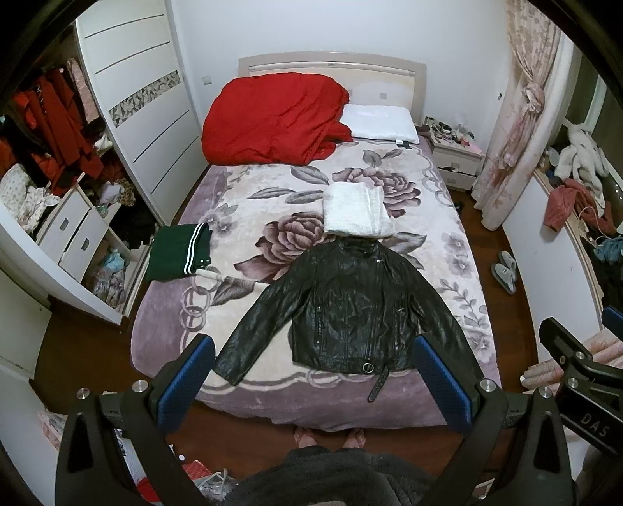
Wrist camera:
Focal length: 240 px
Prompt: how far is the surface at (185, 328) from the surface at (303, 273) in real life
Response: 475 mm.

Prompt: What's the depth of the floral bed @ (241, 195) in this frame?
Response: 1124 mm.

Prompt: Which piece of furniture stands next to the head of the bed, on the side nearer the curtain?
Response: A white nightstand

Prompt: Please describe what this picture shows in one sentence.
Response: A bedroom is seen from above a person's feet, with a black jacket, folded fabric items and a red bundle of bedding on a floral bed, an open white wardrobe on the left, and a curtained window on the right.

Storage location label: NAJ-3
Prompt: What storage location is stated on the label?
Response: The stated storage location is NAJ-3.

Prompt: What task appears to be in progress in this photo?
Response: Clothes appear to be being folded or sorted on a bed.

